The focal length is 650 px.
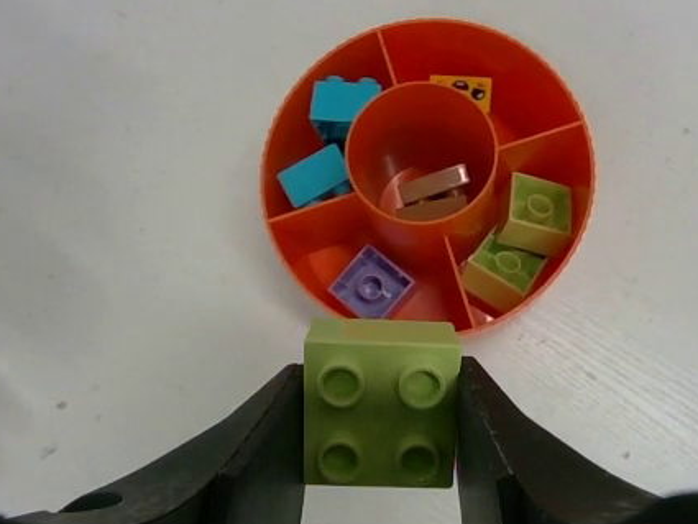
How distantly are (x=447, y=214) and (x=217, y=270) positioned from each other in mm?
164

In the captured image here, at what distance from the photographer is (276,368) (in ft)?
1.24

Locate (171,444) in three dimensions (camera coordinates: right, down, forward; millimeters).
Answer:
(-102, 105, 379)

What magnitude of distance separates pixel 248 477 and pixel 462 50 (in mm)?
274

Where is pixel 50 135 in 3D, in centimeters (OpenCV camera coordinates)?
(-19.0, -8.0, 43.3)

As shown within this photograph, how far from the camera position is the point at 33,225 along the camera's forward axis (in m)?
0.42

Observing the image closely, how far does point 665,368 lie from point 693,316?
0.110 feet

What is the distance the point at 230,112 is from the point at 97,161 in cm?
9.0

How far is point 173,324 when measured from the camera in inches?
15.47

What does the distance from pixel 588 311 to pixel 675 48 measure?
6.64 inches

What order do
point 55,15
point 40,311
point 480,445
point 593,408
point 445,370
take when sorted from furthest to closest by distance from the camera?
1. point 55,15
2. point 40,311
3. point 593,408
4. point 445,370
5. point 480,445

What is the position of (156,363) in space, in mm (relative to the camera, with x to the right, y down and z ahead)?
(-112, 60, 390)

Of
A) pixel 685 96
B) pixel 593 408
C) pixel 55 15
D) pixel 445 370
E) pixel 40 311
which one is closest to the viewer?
pixel 445 370

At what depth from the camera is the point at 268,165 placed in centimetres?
30.7

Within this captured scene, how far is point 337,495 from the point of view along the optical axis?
1.170 ft

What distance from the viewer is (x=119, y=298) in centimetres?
40.2

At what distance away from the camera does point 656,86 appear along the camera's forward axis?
1.226 ft

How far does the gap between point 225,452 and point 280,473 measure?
0.02 m

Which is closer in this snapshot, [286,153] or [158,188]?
[286,153]

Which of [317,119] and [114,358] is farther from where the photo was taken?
[114,358]

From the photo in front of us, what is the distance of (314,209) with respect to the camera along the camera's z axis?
0.30 m

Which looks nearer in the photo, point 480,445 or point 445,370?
point 480,445

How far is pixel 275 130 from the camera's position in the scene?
30.9 centimetres
